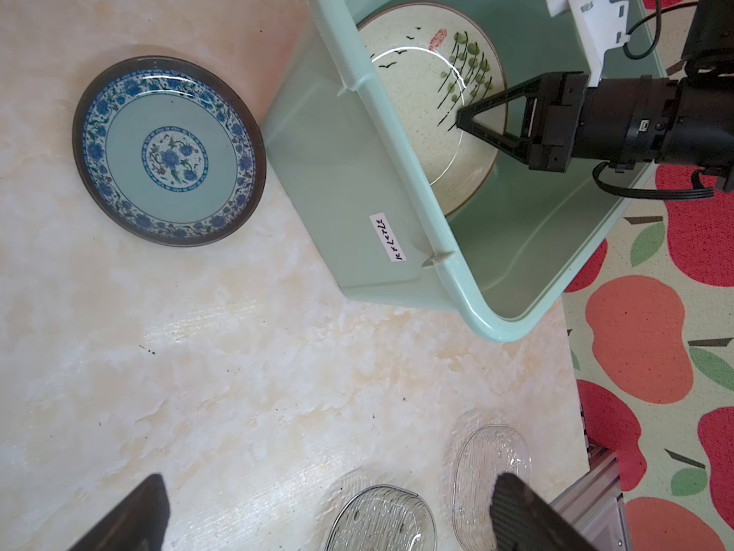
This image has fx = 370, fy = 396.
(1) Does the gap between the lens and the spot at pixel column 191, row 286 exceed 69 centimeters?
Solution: no
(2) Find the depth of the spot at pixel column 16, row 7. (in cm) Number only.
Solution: 25.6
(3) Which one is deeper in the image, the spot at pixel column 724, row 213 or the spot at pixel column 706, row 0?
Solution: spot at pixel column 724, row 213
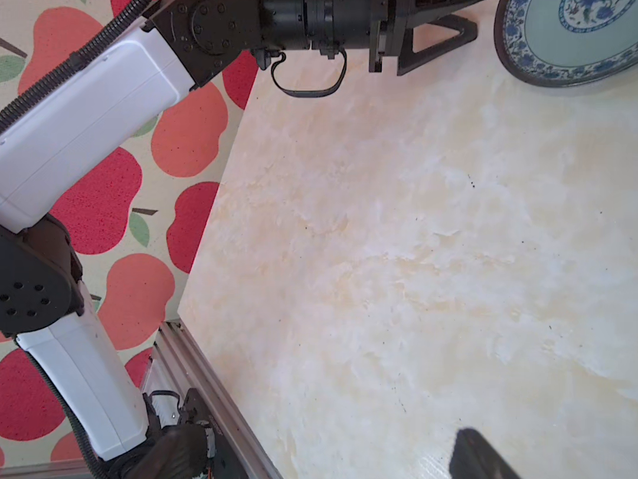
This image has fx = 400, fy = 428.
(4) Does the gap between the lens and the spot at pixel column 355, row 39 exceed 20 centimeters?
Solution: yes
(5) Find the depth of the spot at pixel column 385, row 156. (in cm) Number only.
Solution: 43.2
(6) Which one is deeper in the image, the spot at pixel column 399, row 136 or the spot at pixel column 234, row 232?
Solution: spot at pixel column 234, row 232
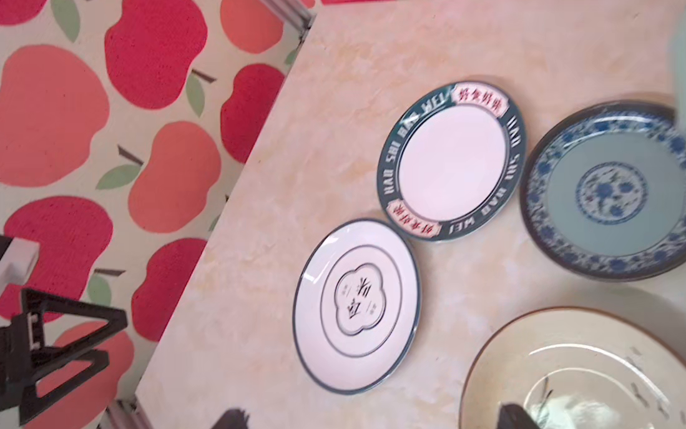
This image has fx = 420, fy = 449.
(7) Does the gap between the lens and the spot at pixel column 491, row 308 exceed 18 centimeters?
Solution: yes
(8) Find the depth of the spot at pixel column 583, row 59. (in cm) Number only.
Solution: 40.1
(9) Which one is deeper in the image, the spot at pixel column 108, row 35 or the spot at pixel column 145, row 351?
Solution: spot at pixel column 145, row 351
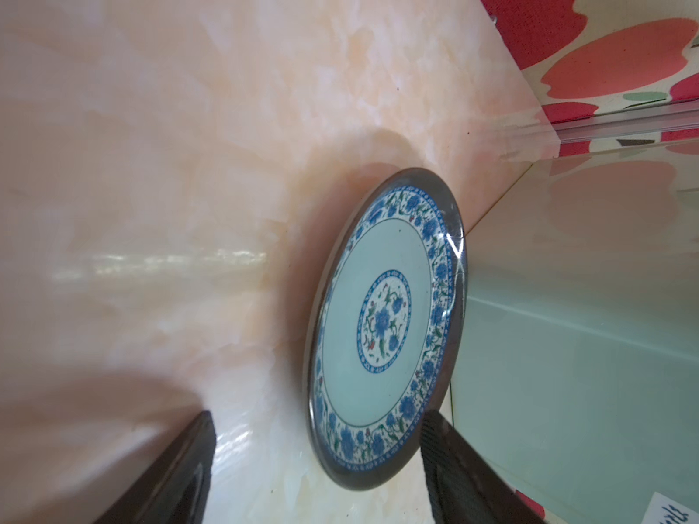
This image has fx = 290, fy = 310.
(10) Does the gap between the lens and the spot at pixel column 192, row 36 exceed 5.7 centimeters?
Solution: yes
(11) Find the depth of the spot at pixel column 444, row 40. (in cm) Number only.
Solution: 19.0
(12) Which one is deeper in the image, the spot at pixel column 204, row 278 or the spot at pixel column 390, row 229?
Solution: spot at pixel column 390, row 229
